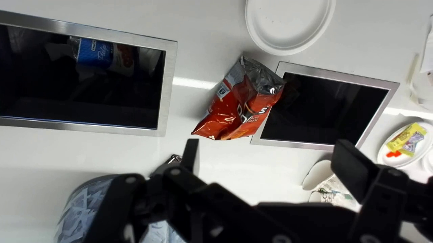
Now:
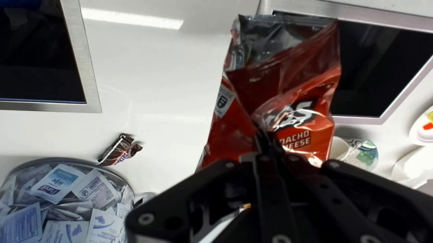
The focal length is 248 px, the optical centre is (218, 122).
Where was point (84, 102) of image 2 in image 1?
[156, 128]
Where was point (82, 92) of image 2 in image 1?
[156, 122]
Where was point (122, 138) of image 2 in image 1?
[174, 158]
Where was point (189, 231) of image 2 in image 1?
on the gripper
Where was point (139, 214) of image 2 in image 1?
on the gripper
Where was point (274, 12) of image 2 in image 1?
[285, 73]
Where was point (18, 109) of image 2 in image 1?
[109, 132]
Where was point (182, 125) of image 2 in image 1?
[217, 148]
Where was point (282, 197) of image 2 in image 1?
on the gripper
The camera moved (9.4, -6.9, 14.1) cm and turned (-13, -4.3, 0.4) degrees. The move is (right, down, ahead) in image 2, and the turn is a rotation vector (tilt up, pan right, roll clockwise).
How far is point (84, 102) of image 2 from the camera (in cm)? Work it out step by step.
In image 1: (156, 128)
Lens distortion: small
Corrected for the turn = (156, 128) rotated by (13, 4.3, -0.4) degrees = (174, 72)
Disparity in x = 174 − 84 = 90 px
Pixels from centre = 174 − 218 = -44 px
Depth = (focal length × move right − pixels from centre × move ahead) ÷ disparity = (248 × 9.4 − (-44) × 14.1) ÷ 90 = (2331.2 − (-620.4)) ÷ 90 = 2951.6 ÷ 90 = 32.8 cm
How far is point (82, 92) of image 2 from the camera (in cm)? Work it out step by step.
In image 1: (156, 122)
Lens distortion: small
Corrected for the turn = (156, 122) rotated by (13, 4.3, -0.4) degrees = (174, 66)
Disparity in x = 174 − 82 = 92 px
Pixels from centre = 174 − 218 = -44 px
Depth = (focal length × move right − pixels from centre × move ahead) ÷ disparity = (248 × 9.4 − (-44) × 14.1) ÷ 92 = (2331.2 − (-620.4)) ÷ 92 = 2951.6 ÷ 92 = 32.1 cm
